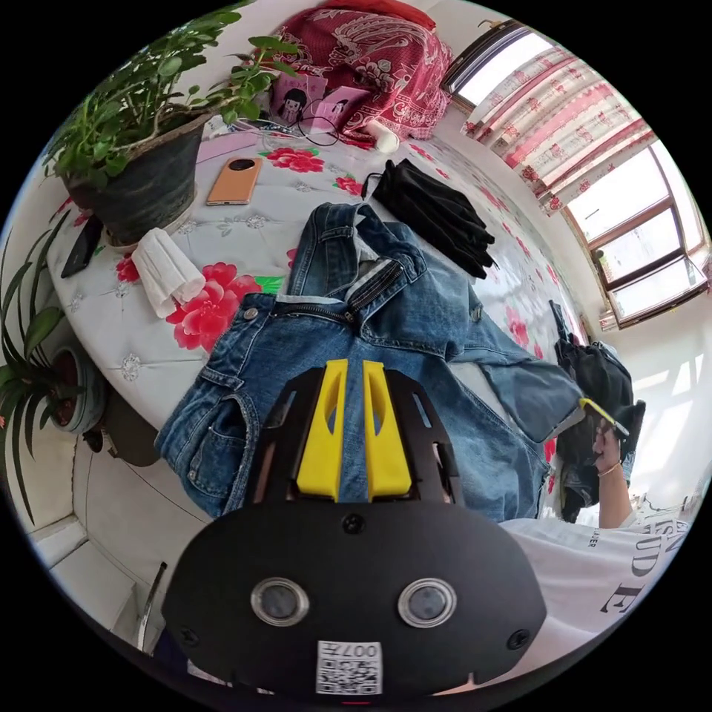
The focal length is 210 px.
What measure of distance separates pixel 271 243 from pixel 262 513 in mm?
390

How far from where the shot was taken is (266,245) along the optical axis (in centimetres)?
31.2

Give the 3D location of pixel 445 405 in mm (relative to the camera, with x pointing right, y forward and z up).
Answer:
(167, 377, -85)

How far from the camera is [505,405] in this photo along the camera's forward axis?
0.46 m

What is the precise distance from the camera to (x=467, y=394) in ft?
1.31

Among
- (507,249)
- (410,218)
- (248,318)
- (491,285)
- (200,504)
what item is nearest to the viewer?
(200,504)

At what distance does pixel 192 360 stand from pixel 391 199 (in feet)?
1.77

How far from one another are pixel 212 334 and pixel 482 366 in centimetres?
54.6

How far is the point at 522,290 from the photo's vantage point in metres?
0.73

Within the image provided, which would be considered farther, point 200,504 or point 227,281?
point 227,281

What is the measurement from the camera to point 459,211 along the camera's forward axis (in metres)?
0.51

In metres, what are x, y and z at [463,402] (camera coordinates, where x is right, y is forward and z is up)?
(0.215, 0.390, -0.084)

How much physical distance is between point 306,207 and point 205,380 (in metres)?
0.39

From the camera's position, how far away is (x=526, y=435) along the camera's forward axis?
461 mm

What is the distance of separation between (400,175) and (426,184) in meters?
0.13

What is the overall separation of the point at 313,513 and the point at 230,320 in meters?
0.29

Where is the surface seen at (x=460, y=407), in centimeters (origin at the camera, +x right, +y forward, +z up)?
(20.9, 39.0, -9.5)

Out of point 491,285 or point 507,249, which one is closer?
point 491,285

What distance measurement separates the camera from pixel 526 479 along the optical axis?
0.42m

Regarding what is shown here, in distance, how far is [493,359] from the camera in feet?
1.49

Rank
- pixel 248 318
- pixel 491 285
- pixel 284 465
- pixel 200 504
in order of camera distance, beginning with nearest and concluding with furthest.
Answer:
pixel 284 465
pixel 200 504
pixel 248 318
pixel 491 285

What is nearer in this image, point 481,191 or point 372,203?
point 372,203

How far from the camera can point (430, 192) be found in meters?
0.50
